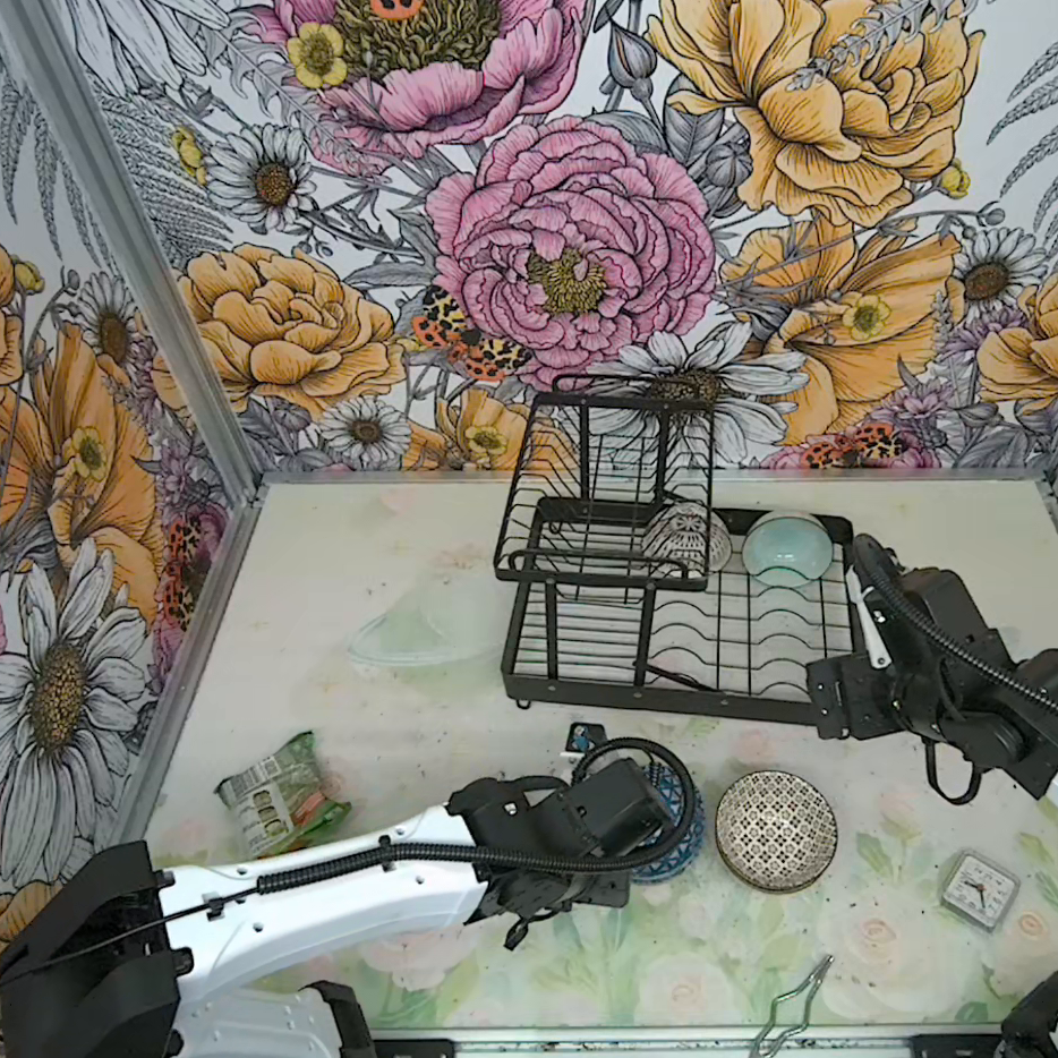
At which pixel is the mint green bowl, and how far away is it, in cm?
(769, 552), 109.5 cm
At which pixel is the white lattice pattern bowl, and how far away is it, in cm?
(704, 543), 83.3 cm
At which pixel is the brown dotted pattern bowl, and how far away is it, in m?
(777, 832), 0.876 m
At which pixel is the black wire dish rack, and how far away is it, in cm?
(617, 566), 87.0 cm
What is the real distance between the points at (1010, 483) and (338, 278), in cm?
97.2
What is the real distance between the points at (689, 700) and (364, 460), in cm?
63.7
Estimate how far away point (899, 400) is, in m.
1.187
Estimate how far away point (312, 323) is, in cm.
108.9
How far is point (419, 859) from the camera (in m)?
0.523
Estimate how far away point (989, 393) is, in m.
1.176
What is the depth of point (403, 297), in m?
1.056
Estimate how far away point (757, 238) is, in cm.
100.6
